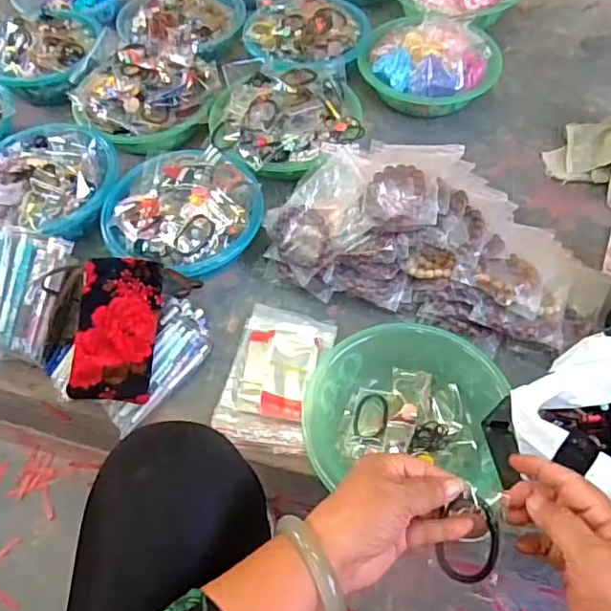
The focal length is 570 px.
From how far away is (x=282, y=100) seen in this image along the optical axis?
2.908 feet

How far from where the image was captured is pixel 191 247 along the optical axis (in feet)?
2.516

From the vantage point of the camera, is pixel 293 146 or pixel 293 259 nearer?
pixel 293 259

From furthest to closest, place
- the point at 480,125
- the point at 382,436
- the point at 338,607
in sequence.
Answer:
1. the point at 480,125
2. the point at 382,436
3. the point at 338,607

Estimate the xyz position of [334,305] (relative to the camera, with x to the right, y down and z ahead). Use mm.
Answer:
(40, 0, 807)

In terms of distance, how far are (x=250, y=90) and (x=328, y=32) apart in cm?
18.6

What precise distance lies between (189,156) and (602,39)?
86.1 cm

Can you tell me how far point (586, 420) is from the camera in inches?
25.00

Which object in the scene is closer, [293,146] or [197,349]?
[197,349]

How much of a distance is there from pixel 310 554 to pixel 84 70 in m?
0.923

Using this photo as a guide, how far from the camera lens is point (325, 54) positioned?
985mm

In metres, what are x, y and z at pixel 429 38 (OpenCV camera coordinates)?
(0.211, -0.454, 0.976)

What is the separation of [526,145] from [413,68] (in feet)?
0.751

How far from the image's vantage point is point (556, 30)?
1144mm

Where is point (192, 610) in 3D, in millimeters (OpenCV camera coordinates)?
(-66, 179, 333)

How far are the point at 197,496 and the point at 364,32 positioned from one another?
89.6 cm

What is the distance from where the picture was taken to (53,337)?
0.746 m

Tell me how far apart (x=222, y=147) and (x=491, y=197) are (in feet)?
1.319

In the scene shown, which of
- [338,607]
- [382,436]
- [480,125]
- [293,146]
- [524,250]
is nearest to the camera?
[338,607]

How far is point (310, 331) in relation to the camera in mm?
757

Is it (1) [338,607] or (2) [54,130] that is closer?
(1) [338,607]

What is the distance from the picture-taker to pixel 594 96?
1028 millimetres

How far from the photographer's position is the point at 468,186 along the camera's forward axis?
76.6 centimetres
